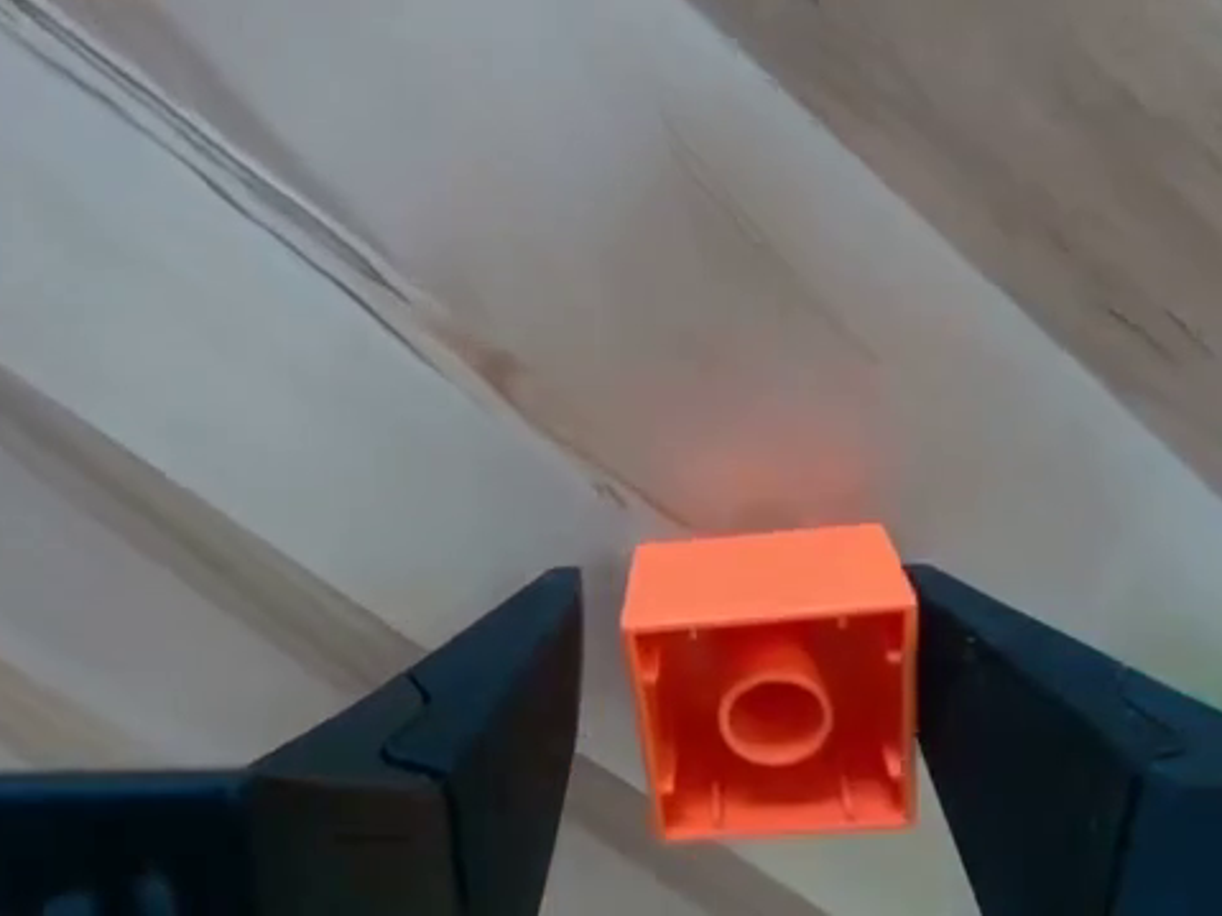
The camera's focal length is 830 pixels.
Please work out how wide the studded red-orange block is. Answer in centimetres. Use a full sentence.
A grasp on the studded red-orange block requires a jaw opening of about 3.0 cm.
